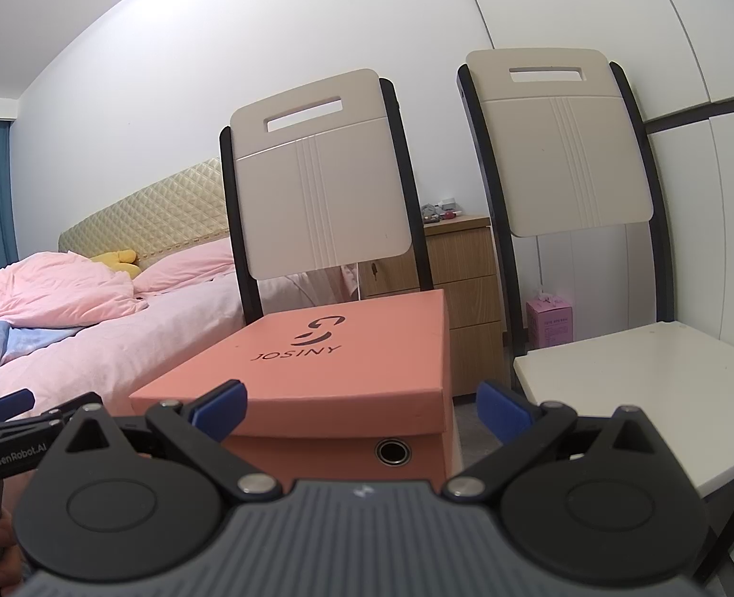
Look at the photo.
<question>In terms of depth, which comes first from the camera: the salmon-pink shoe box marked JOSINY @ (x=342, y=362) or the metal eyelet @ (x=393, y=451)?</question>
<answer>The metal eyelet</answer>
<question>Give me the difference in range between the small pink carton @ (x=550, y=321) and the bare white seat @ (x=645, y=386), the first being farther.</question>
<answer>78.7 cm</answer>
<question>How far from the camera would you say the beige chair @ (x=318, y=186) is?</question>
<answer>57.2 cm</answer>
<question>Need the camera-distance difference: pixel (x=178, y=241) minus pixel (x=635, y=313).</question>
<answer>78.9 cm</answer>
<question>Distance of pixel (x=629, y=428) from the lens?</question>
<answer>7.0 cm</answer>
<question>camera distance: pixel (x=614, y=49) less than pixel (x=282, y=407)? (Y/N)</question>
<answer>N</answer>
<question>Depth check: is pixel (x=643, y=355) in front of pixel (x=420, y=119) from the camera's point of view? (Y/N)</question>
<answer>Y</answer>
